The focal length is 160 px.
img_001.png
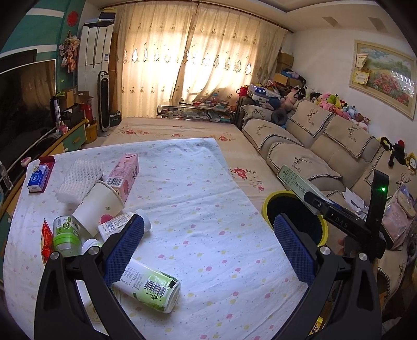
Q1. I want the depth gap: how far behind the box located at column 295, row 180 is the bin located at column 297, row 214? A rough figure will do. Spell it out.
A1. eight inches

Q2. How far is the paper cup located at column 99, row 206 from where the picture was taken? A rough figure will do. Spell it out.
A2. eight inches

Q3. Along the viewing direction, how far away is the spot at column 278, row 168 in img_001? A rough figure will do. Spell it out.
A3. fifty-three inches

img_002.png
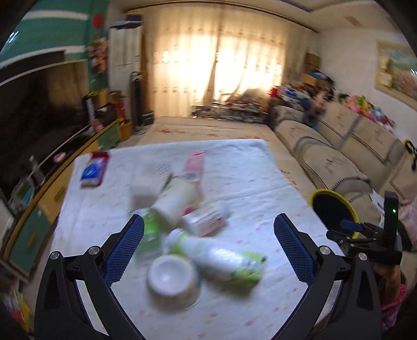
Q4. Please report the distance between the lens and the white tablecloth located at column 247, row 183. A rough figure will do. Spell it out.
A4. sixteen inches

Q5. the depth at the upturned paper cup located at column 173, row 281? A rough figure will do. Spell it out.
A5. six inches

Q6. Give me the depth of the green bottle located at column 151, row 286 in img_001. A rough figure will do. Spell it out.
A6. five inches

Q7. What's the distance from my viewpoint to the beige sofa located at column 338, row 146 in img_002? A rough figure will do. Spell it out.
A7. fifty-six inches

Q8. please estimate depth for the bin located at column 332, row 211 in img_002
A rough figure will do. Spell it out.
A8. eighteen inches

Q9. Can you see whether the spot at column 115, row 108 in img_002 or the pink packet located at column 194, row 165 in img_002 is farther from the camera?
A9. the spot at column 115, row 108 in img_002

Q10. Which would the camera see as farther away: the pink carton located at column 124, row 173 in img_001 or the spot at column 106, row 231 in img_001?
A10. the pink carton located at column 124, row 173 in img_001

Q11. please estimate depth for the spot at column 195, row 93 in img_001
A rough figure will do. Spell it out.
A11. one hundred one inches

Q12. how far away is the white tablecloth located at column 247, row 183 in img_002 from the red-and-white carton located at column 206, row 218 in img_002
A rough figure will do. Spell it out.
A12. seven inches

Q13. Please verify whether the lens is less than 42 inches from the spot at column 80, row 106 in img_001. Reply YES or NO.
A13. NO

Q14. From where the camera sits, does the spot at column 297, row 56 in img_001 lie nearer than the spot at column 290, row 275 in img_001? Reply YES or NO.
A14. NO

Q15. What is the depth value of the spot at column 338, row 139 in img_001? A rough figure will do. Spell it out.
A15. forty-eight inches

